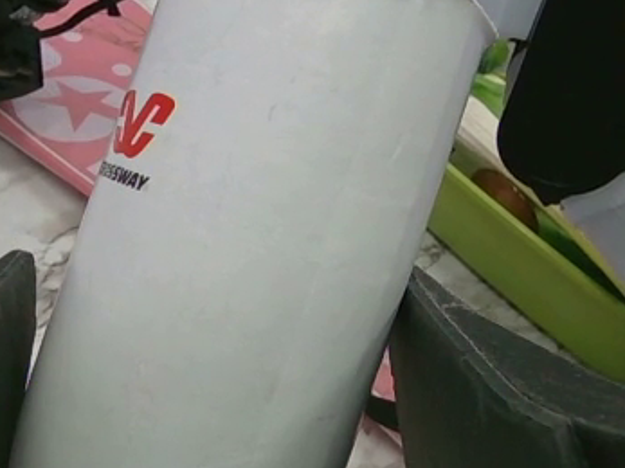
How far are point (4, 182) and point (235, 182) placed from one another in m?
0.47

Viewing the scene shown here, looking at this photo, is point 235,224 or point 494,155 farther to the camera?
point 494,155

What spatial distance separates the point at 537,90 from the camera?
34.5 centimetres

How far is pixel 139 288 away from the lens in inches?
4.22

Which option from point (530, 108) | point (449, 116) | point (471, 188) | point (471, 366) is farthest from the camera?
point (471, 188)

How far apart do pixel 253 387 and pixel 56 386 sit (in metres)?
0.03

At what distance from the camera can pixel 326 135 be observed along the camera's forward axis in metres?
0.11

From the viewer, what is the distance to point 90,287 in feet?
0.37

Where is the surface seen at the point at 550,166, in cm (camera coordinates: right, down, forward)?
(11.9, -3.5, 36.5)

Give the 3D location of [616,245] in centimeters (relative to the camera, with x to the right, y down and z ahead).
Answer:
(16.5, 0.6, 40.1)

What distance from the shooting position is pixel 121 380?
0.349 feet

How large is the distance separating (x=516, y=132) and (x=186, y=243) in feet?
0.92

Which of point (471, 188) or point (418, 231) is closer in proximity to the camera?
point (418, 231)

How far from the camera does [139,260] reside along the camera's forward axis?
10.8 cm

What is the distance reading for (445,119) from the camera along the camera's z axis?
0.393 feet

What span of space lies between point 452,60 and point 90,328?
73mm

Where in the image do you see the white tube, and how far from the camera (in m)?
(240, 288), 0.106 m

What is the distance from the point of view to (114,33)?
0.66 m
